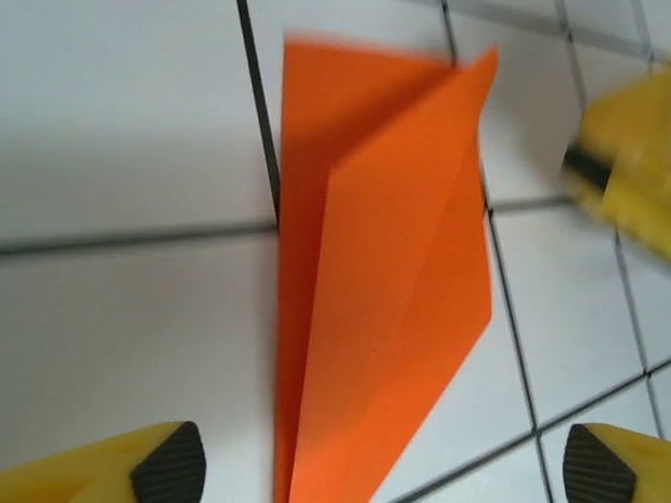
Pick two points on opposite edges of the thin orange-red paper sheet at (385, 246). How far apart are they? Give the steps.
Physical span ≈ 16.5 cm
Endpoints: (379, 484), (390, 54)
Span in the image = √((390 − 379)² + (484 − 54)²) = 430 px
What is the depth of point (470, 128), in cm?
19.1
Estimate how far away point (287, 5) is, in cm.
18.0
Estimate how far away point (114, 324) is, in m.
0.132
